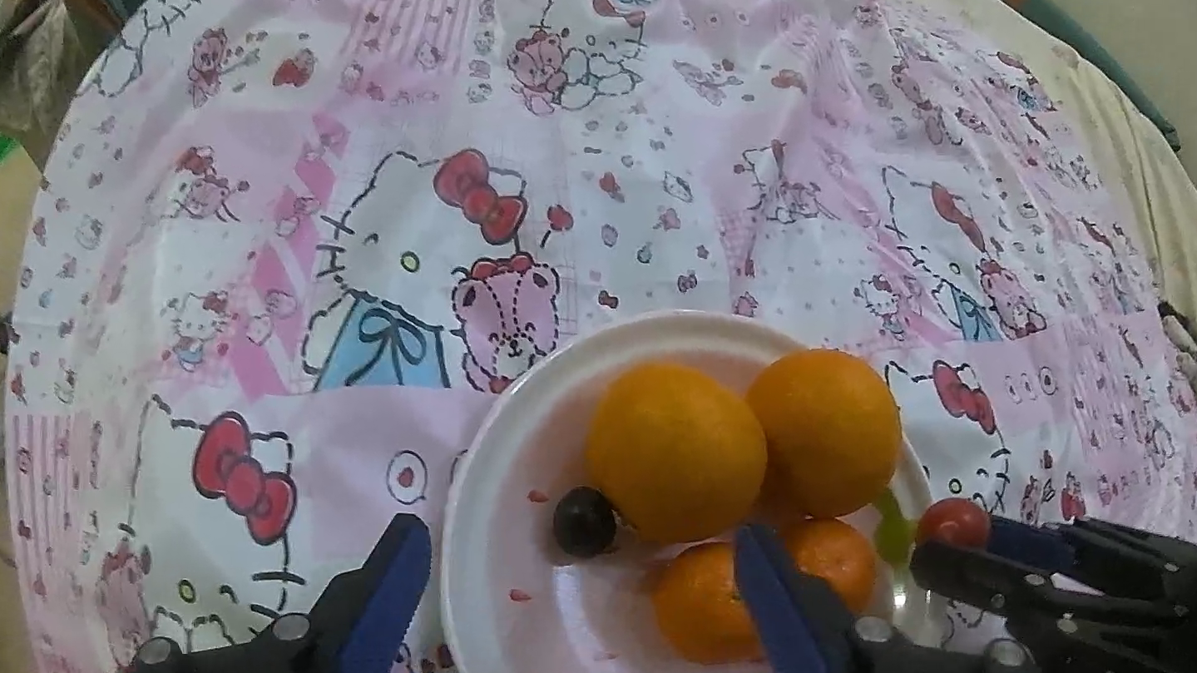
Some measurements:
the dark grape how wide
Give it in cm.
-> 2.2 cm
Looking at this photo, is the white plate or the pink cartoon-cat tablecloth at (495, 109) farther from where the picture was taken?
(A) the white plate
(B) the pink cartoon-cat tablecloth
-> (B) the pink cartoon-cat tablecloth
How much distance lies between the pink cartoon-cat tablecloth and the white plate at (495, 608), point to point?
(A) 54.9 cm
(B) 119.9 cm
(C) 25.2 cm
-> (C) 25.2 cm
